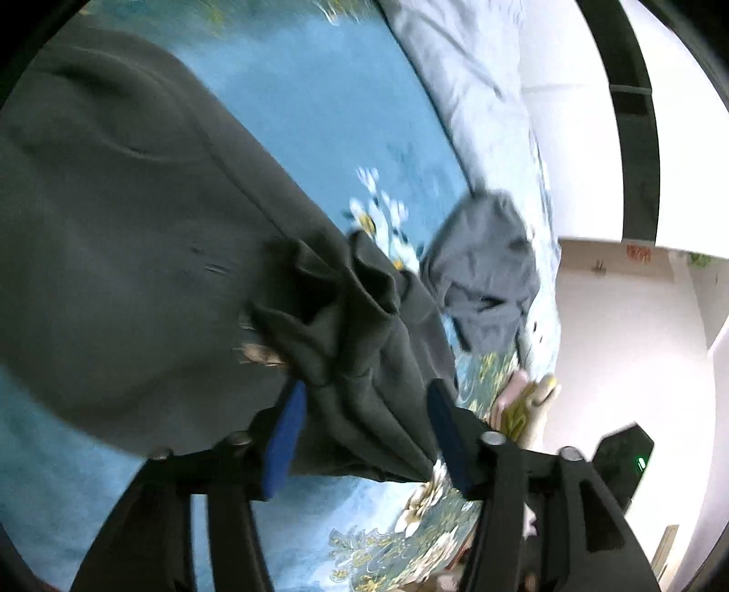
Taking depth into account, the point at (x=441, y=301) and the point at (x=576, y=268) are 334.4 cm apart.
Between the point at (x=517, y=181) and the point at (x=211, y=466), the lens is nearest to the point at (x=211, y=466).
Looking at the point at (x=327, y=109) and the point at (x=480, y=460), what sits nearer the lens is the point at (x=480, y=460).
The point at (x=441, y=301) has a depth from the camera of 33.7 cm.
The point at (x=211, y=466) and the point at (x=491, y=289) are 40.4 cm apart.
